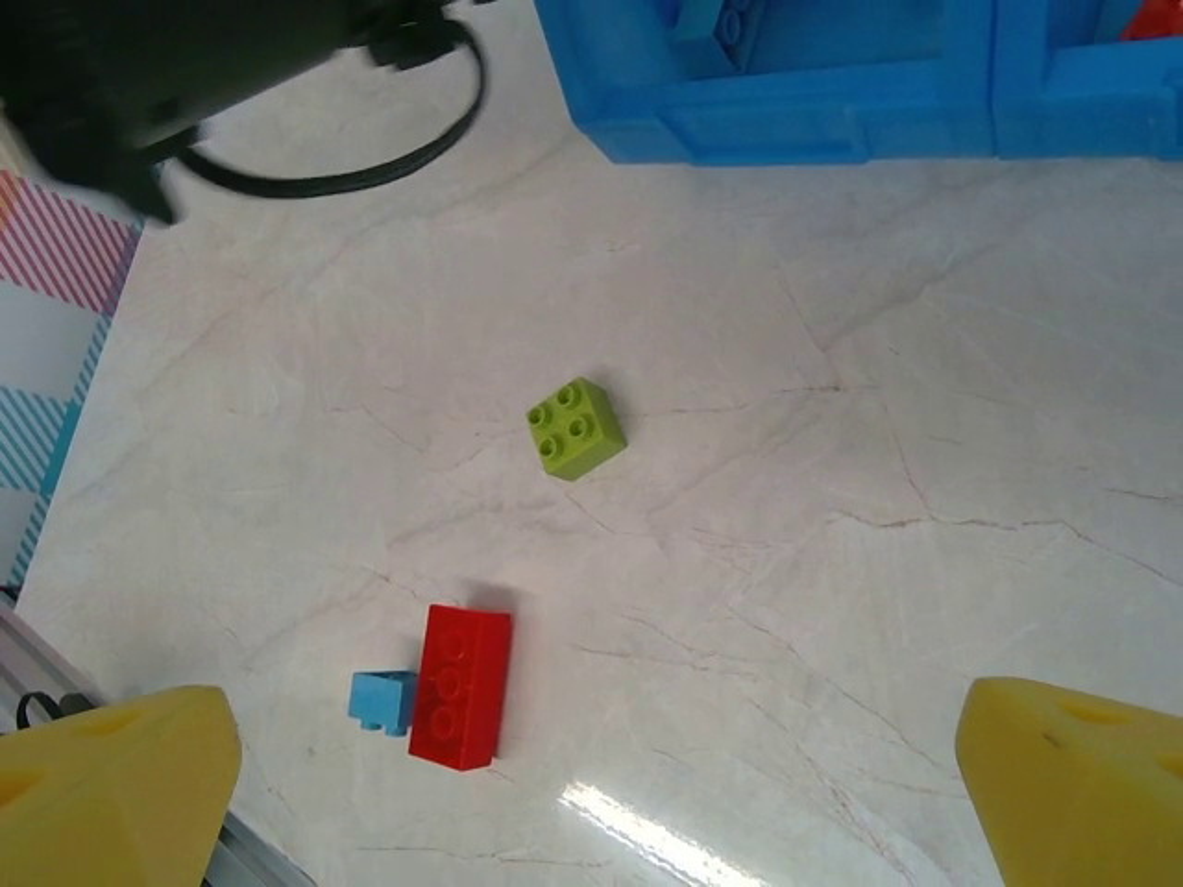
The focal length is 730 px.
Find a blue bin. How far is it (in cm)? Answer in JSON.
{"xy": [840, 82], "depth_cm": 22.9}
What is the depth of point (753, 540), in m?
0.270
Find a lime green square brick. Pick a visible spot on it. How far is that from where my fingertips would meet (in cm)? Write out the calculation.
Where the fingertips would meet: pixel (594, 719), depth ≈ 9.3 cm
Lime green square brick: pixel (577, 433), depth ≈ 30.0 cm
Forward = object depth - fingertip depth = 30.0 - 9.3 = 20.7 cm
Right of the fingertips ≈ -0.4 cm
Down from the fingertips ≈ -4.0 cm
Distance = sqrt(forward^2 + right^2 + down^2) = sqrt(20.7^2 + (-0.4)^2 + (-4.0)^2) = 21.1 cm
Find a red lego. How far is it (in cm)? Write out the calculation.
Location: (466, 645)
Edges: (450, 766), (472, 611)
Size in pixels = sqrt((472 - 450)^2 + (766 - 611)^2) = 157 px
Actual size ≈ 6.3 cm
Depth = focal length * actual size / size in pixels = 730 * 6.3 / 157 = 29.3 cm
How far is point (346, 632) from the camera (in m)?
0.377
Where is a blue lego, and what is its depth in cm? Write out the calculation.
Location: (379, 693)
Edges: (377, 728), (385, 671)
Size in pixels = sqrt((385 - 377)^2 + (728 - 671)^2) = 58 px
Actual size ≈ 2.4 cm
Depth = focal length * actual size / size in pixels = 730 * 2.4 / 58 = 30.2 cm
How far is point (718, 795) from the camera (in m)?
0.256
